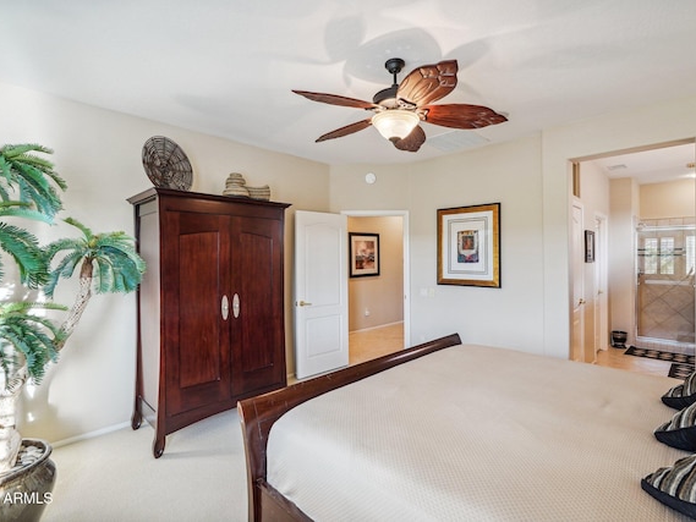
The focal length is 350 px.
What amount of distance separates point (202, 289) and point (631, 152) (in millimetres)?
3718

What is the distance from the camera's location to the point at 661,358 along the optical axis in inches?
180

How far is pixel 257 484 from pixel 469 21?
2.46m

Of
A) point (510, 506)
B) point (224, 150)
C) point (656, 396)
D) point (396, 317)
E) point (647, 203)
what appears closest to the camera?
point (510, 506)

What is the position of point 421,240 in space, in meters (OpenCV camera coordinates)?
(0.93, -0.26, 4.44)

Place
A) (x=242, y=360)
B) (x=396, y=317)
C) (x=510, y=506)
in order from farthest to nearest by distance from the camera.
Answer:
(x=396, y=317), (x=242, y=360), (x=510, y=506)

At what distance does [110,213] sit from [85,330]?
94 cm

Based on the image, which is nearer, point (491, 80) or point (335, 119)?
point (491, 80)

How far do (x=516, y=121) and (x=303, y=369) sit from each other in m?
3.33

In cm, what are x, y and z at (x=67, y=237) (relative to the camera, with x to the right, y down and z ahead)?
(-211, -17, 271)

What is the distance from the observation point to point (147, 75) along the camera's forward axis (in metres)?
2.36

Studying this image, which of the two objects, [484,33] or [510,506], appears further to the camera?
[484,33]

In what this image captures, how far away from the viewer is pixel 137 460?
2.49 meters

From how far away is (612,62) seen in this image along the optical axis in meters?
2.18

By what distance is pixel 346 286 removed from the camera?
14.6ft

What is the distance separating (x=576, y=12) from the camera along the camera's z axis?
1.73 metres

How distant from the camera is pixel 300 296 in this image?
4006 millimetres

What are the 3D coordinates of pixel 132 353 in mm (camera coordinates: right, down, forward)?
(-1805, 781, 3010)

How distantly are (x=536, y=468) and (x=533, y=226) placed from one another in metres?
2.85

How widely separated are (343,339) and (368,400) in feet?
8.89

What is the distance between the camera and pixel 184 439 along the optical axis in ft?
9.03

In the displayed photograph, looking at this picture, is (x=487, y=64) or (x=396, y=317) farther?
(x=396, y=317)

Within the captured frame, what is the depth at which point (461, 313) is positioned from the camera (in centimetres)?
407
